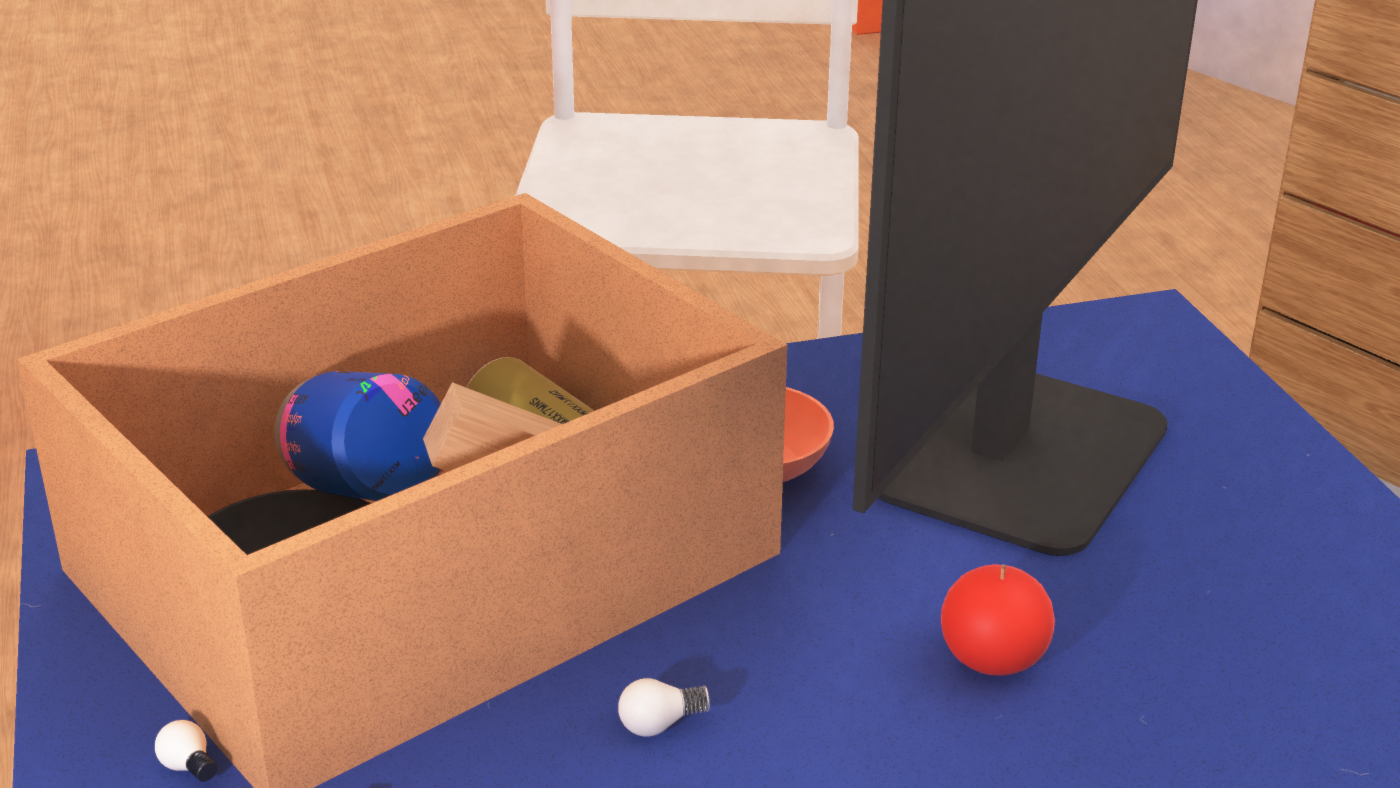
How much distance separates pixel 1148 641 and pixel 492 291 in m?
0.550

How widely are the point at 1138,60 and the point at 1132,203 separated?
0.458 feet

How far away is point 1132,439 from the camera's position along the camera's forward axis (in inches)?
55.92

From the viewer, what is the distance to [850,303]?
10.129 ft

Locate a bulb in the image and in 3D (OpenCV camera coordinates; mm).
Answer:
(185, 749), at (-305, 211, 1100)

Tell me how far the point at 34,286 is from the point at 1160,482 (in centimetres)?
228.3

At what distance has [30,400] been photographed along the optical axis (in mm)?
1207

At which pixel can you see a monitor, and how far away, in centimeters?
(993, 242), 120.3 centimeters

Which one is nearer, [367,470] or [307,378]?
[367,470]

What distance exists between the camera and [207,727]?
113.9cm

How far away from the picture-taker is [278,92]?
12.647 feet

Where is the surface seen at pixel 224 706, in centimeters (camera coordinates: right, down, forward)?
(-28.2, 18.5, 109.7)

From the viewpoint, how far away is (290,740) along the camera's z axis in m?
1.078

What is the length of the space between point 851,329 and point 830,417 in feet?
5.349

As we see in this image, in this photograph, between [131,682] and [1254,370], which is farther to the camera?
[1254,370]

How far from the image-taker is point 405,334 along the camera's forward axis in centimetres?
138.1

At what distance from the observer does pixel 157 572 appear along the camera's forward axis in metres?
1.113

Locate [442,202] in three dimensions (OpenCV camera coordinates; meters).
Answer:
(-0.474, -0.352, 3.409)

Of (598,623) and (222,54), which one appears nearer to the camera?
(598,623)
